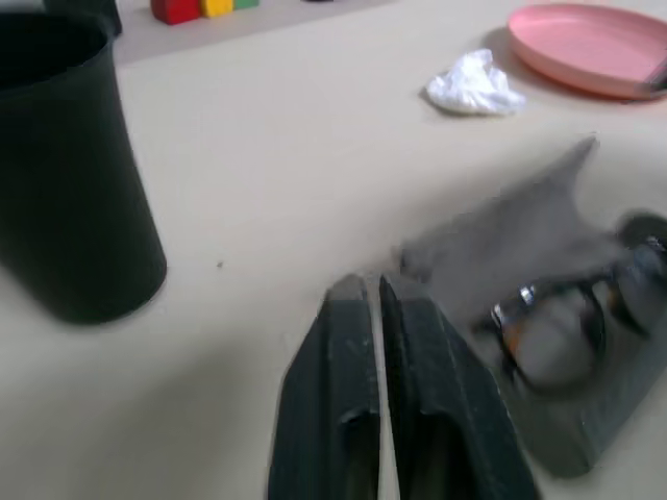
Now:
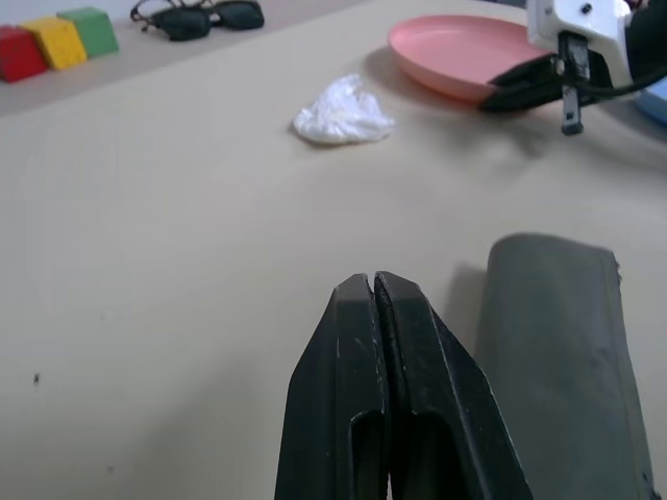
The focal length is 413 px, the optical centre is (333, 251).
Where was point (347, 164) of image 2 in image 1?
[474, 133]
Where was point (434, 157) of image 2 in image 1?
[559, 139]
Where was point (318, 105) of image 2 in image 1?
[452, 75]
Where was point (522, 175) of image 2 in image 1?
[649, 167]
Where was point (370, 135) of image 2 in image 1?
[499, 110]
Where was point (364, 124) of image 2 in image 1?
[495, 98]
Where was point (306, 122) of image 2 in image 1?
[439, 89]
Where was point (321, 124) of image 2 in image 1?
[455, 93]
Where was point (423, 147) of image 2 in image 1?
[549, 128]
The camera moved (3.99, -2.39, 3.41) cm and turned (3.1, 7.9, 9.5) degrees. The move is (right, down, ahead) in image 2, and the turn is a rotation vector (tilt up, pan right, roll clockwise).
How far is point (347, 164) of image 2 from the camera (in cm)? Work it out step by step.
Same point in image 1: (474, 133)
Lens distortion: small
With the camera's turn undone = (474, 133) rotated by (-3.1, -7.9, -9.5) degrees = (393, 144)
Parallax in x = 393 - 347 = 46 px
Pixels from centre = 393 - 333 = 60 px
Depth = (focal length * move right - pixels from centre * move ahead) / parallax = (413 * 3.99 - 60 * 3.41) / 46 = (1647.87 - 204.6) / 46 = 1443.27 / 46 = 31.4 cm
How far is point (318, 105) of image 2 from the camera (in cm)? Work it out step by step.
Same point in image 1: (452, 75)
Lens distortion: small
With the camera's turn undone = (452, 75) rotated by (-3.1, -7.9, -9.5) degrees = (364, 93)
Parallax in x = 364 - 318 = 46 px
Pixels from centre = 364 - 333 = 31 px
Depth = (focal length * move right - pixels from centre * move ahead) / parallax = (413 * 3.99 - 31 * 3.41) / 46 = (1647.87 - 105.71) / 46 = 1542.16 / 46 = 33.5 cm
